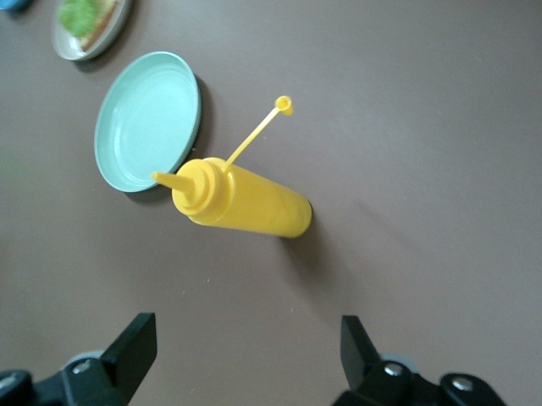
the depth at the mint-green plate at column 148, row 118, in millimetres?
approximately 464 millimetres
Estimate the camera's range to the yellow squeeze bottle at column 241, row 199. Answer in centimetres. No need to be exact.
approximately 22 centimetres
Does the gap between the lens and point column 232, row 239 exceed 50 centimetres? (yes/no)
no
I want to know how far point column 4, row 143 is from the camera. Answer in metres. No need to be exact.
approximately 0.68 metres
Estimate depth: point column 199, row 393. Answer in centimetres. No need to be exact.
approximately 36 centimetres
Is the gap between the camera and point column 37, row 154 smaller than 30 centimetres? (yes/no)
no
